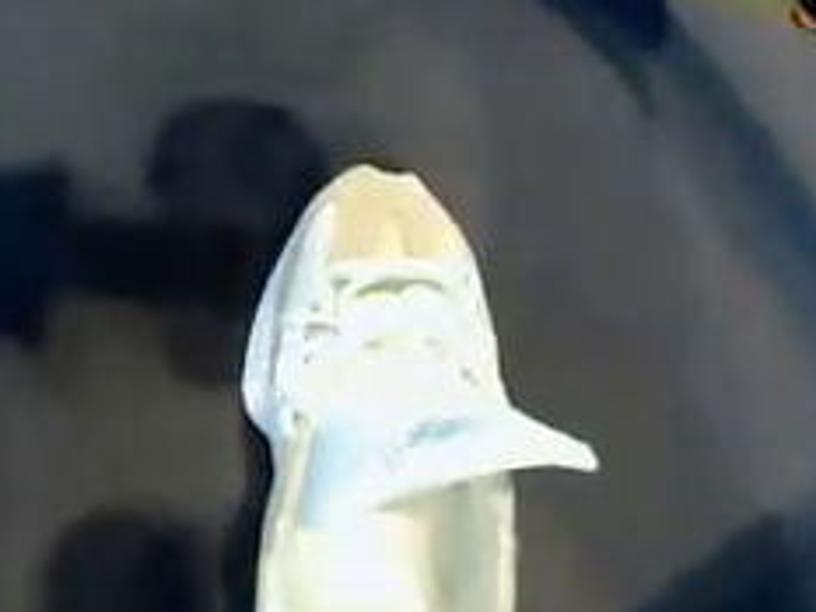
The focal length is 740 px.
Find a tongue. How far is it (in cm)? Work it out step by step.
Location: (365, 463)
Endpoints: (310, 475), (558, 431)
Apparent span = √((558 - 310)² + (475 - 431)²) = 252 px
Real span ≈ 6.7 cm
Depth = focal length · real span / apparent span = 740 · 6.7 / 252 = 19.7 cm
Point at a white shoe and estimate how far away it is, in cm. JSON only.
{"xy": [372, 358], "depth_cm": 24.6}
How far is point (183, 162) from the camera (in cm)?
36.4
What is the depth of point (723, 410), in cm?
37.3
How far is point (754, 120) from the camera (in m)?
0.437
